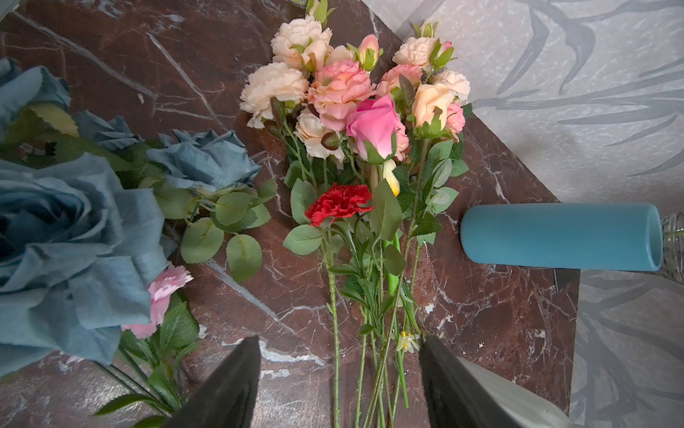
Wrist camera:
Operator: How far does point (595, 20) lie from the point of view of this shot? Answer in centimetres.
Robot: Its depth is about 32.2 centimetres.
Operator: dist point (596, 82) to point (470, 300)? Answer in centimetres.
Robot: It's about 39.7 centimetres.
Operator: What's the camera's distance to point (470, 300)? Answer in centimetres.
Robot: About 44.5 centimetres from the camera.
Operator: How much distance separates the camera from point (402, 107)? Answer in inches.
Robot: Around 12.6 inches.
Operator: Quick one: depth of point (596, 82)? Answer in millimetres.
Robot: Roughly 388 millimetres from the viewpoint.
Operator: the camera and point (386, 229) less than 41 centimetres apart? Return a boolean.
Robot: true
